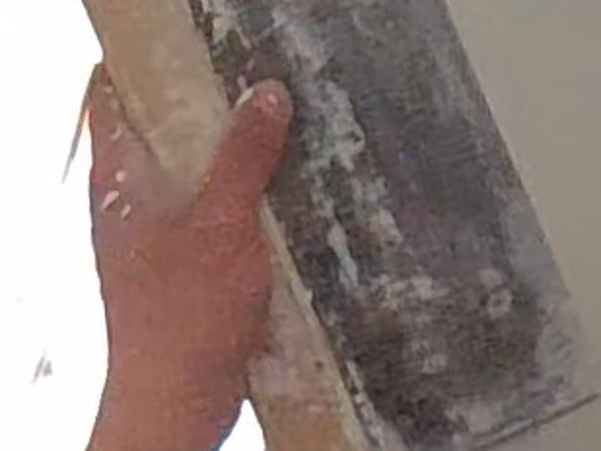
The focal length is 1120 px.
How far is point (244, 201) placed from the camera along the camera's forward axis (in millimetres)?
350

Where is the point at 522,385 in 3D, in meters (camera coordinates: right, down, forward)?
(0.075, 0.054, 0.395)

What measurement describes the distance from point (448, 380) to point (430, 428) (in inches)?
0.69

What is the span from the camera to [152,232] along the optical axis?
0.357 m

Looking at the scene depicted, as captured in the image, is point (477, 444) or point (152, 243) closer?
point (152, 243)

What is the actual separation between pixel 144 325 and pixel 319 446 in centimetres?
7.5

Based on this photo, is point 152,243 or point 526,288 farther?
point 526,288

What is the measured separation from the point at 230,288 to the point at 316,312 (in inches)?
1.94

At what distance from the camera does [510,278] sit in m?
0.395

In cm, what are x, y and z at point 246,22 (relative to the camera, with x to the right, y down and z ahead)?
(-1.9, -7.0, 38.2)

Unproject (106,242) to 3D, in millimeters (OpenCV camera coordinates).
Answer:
(-64, 6, 363)

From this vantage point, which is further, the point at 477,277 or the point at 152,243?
the point at 477,277

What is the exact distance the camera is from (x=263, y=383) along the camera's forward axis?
380 millimetres

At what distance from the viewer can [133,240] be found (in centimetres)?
35.7

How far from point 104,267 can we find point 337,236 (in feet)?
0.267

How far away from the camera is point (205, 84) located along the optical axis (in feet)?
1.237

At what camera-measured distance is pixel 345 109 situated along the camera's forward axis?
38.6cm

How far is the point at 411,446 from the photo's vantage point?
1.284ft

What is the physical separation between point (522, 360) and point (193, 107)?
0.142 m

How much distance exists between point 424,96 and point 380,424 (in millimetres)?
113

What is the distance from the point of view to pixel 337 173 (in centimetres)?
38.7
